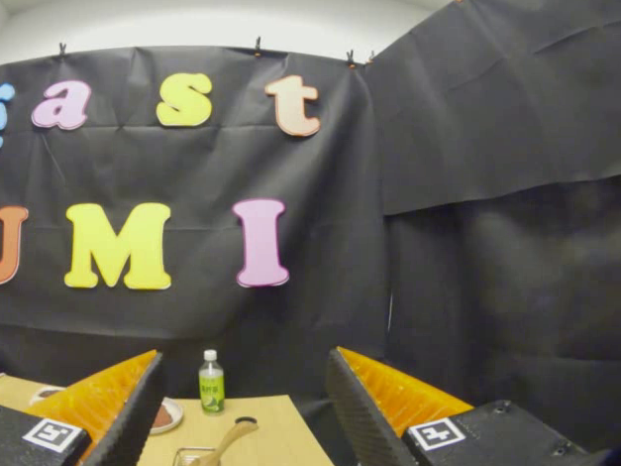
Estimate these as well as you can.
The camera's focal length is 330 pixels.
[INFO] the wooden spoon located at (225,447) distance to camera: 395 millimetres
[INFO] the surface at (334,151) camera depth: 1079 millimetres
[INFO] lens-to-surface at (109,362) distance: 774 millimetres
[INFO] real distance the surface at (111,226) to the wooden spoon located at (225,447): 784 millimetres
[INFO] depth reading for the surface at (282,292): 1001 millimetres
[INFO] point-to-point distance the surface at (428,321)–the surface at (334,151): 700 millimetres
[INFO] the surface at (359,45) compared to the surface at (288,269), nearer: the surface at (288,269)
